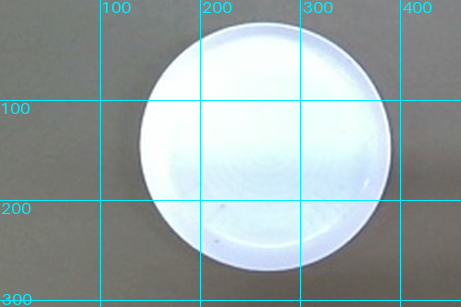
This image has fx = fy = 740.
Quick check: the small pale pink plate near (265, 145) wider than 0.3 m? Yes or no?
no
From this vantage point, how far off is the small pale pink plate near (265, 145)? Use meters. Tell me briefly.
About 0.559 m from the camera.
